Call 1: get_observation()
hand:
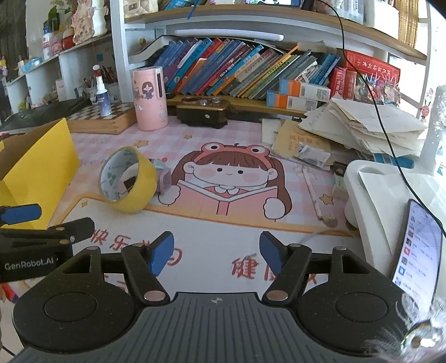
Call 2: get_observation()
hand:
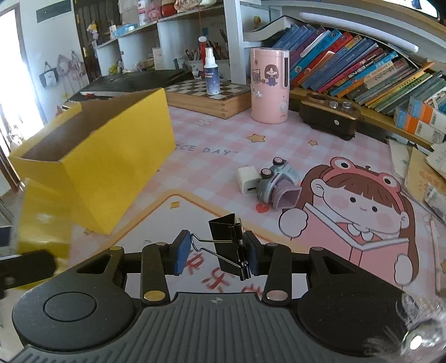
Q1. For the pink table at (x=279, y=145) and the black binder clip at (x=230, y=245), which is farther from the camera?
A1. Looks like the pink table.

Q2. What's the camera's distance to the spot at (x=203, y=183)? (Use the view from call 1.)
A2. Roughly 34.0 cm from the viewpoint.

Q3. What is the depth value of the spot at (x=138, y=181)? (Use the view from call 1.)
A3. Its depth is about 25.5 cm.

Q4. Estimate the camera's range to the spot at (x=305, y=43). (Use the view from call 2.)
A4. That's 42.1 cm.

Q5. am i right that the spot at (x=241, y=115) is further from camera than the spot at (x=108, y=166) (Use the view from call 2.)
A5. Yes.

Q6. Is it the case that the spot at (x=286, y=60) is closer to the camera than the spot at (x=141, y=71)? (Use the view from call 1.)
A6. No.

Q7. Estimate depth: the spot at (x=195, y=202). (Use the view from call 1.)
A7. Somewhere near 30.6 cm.

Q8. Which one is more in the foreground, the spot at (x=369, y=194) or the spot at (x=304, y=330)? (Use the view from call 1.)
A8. The spot at (x=304, y=330) is closest.

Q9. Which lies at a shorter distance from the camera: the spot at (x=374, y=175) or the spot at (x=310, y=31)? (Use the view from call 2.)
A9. It looks like the spot at (x=374, y=175) is nearer.

